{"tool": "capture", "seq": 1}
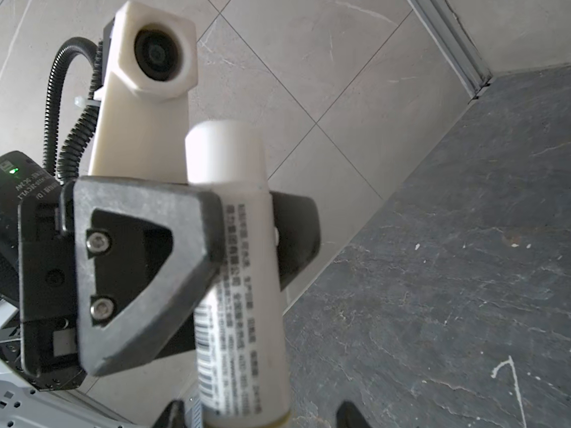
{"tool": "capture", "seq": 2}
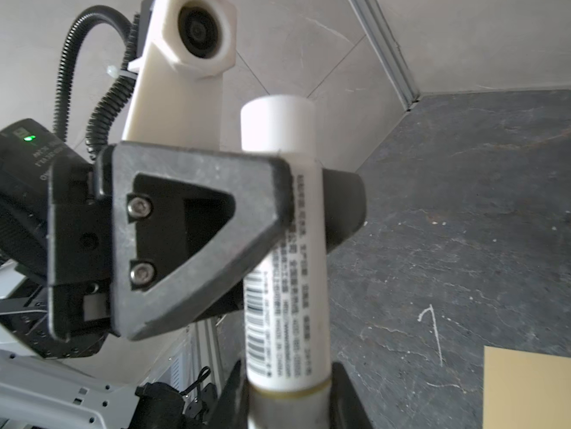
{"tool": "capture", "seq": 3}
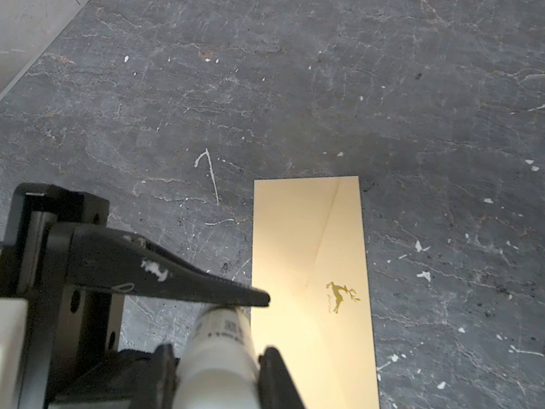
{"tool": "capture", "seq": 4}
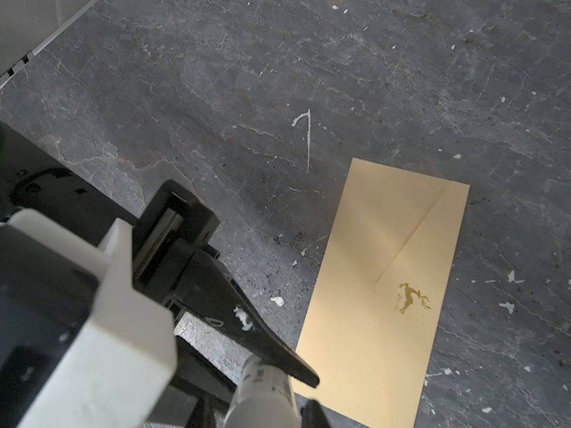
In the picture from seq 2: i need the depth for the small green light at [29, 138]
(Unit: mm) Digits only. 160
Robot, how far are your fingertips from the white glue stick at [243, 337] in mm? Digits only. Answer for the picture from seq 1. 25
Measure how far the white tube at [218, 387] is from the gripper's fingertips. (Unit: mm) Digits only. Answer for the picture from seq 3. 17
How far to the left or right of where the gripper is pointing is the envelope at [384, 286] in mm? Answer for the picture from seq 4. right 117
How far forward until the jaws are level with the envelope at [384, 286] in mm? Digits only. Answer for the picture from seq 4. 190
